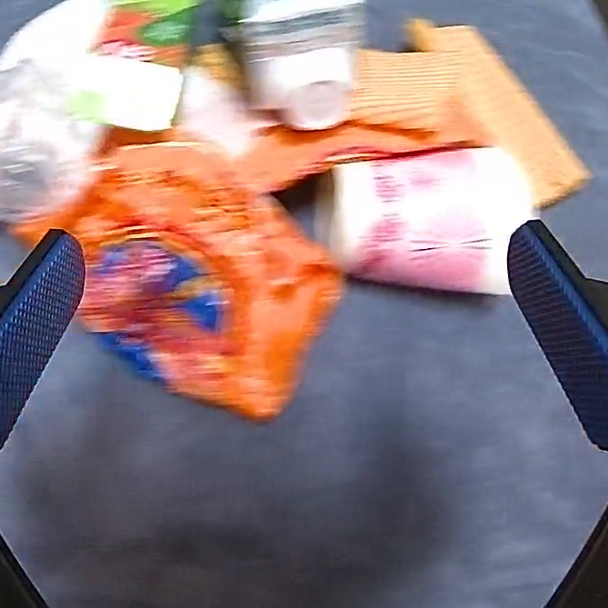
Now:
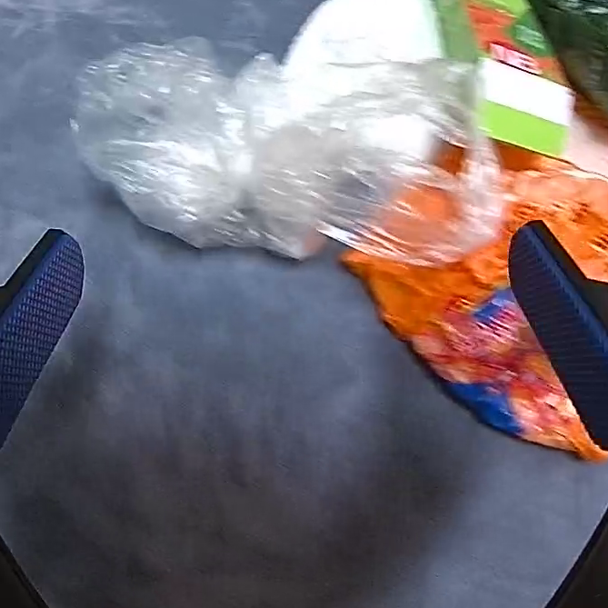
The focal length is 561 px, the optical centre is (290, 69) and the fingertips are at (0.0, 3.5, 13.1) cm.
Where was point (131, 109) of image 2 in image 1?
out of view
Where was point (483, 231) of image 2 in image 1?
[71, 195]
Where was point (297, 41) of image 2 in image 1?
out of view
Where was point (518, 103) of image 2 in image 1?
[111, 88]
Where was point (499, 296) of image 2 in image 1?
[113, 253]
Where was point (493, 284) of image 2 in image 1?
[102, 242]
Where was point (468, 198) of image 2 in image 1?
[54, 169]
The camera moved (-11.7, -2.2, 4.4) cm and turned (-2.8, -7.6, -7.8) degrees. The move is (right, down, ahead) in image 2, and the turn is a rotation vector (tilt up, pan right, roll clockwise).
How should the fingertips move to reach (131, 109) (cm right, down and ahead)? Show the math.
Same point in image 1: out of view, so can't triangulate
Depth: about 17.3 cm
Right of the camera: about -5.1 cm
Down from the camera: about 1.3 cm
Offset = (right, down, depth) - fingertips = (-5.1, 1.3, 17.3) - (0.0, 3.5, 13.1) = (-5.1, -2.2, 4.2) cm
Between the fingers? no
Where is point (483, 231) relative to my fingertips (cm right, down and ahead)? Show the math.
Same point in image 1: (71, 195)
Lens distortion: too large to triangulate
Depth: about 15.9 cm
Right of the camera: about 5.9 cm
Down from the camera: about 4.9 cm
Offset = (right, down, depth) - fingertips = (5.9, 4.9, 15.9) - (0.0, 3.5, 13.1) = (5.9, 1.4, 2.8) cm
Between the fingers? no
